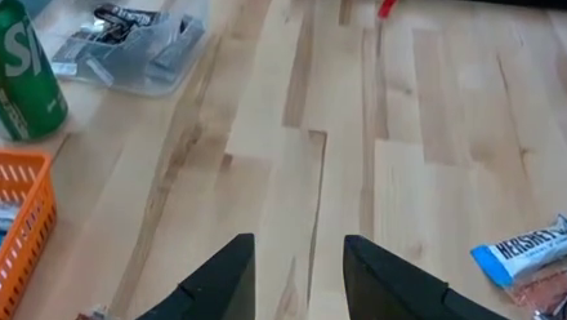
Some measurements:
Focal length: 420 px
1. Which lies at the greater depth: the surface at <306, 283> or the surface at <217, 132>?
surface at <217, 132>
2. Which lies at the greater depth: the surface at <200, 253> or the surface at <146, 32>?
surface at <146, 32>
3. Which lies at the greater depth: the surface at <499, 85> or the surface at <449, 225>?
surface at <499, 85>
